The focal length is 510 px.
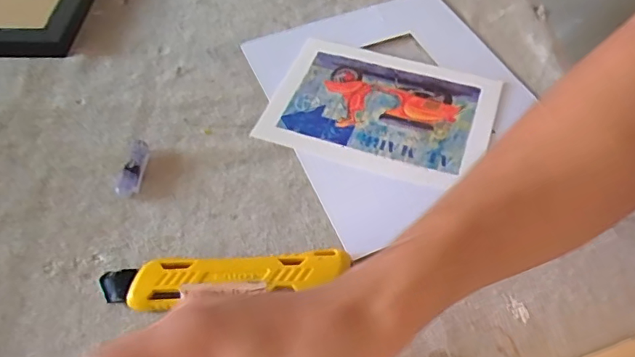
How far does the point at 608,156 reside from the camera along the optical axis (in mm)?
245

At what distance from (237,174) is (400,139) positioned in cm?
12.0

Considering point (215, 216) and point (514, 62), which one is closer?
point (215, 216)

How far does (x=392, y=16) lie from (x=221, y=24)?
15.4 cm

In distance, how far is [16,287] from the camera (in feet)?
1.028

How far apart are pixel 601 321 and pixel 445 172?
0.417 ft

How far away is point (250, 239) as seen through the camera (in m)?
0.328

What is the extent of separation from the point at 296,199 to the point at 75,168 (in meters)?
0.161

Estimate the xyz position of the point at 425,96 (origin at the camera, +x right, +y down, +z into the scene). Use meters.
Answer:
(0.083, -0.064, 0.397)

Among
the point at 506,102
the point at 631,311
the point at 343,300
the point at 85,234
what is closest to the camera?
the point at 343,300

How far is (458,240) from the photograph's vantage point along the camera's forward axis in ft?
0.754

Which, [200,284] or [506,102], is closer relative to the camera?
[200,284]

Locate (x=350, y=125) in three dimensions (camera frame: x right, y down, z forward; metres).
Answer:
(0.025, -0.039, 0.381)

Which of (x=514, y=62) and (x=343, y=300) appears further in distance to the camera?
(x=514, y=62)

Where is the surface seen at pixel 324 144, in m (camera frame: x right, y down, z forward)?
(0.005, -0.025, 0.371)

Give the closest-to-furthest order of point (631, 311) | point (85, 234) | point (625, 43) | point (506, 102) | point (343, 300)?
point (343, 300), point (625, 43), point (631, 311), point (85, 234), point (506, 102)

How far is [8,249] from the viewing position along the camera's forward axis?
1.075ft

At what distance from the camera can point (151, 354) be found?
195 mm

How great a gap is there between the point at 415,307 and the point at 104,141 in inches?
10.75

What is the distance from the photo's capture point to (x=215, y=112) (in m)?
0.398

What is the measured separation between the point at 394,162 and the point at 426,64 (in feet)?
0.351

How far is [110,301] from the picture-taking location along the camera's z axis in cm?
30.4

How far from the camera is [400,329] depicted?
0.685 ft
